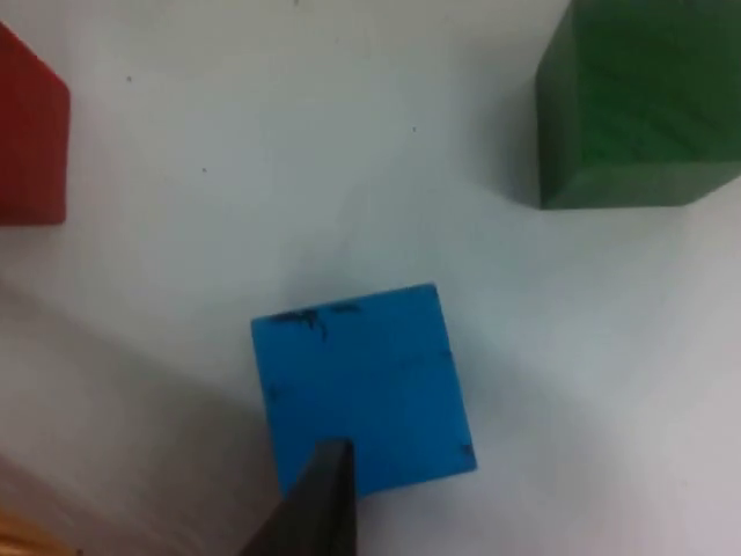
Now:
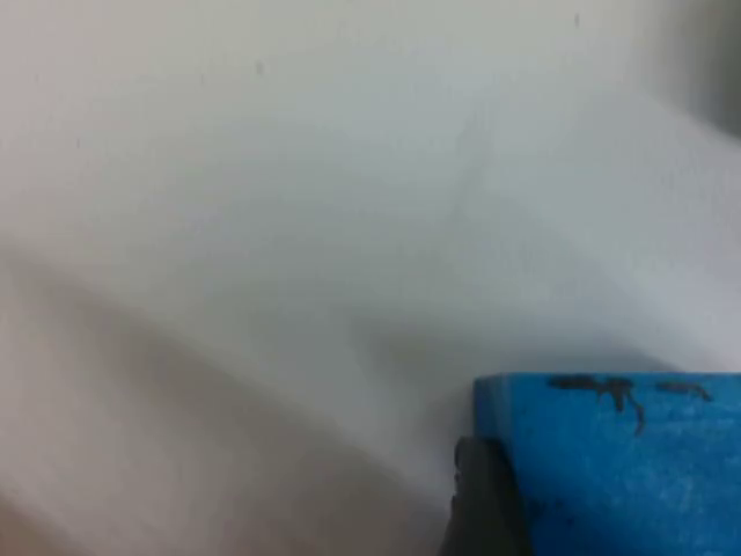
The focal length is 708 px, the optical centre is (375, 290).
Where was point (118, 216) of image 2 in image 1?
[110, 274]
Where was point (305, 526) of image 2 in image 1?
[246, 481]
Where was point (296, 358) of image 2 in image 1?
[237, 366]
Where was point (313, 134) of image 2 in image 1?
[243, 212]
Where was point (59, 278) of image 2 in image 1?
[71, 318]
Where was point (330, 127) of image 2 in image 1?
[255, 207]
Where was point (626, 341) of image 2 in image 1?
[459, 342]
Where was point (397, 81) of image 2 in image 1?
[299, 174]
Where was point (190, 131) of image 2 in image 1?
[158, 213]
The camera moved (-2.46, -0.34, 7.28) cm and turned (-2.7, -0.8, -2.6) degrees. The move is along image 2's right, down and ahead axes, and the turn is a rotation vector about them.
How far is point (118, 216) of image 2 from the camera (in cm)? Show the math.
In image 1: (110, 274)
Lens distortion: small
Without the rotation = (110, 274) rotated by (2.7, 0.8, 2.6) degrees = (122, 229)
Shift in y = 229 - 216 = 13 px
Pixels from centre = 229 - 290 = -61 px
Depth = (focal length × move down - pixels from centre × move ahead) / shift = (708 × (-0.34) - (-61) × 7.28) / 13 = (-240.72 - (-444.08)) / 13 = 203.36 / 13 = 15.6 cm
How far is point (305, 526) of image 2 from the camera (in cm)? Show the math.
In image 1: (246, 481)
Lens distortion: small
Without the rotation = (246, 481) rotated by (2.7, 0.8, 2.6) degrees = (250, 440)
Shift in y = 440 - 526 = -86 px
Pixels from centre = 440 - 290 = 150 px
Depth = (focal length × move down - pixels from centre × move ahead) / shift = (708 × (-0.34) - 150 × 7.28) / (-86) = (-240.72 - 1092) / (-86) = -1332.72 / (-86) = 15.5 cm
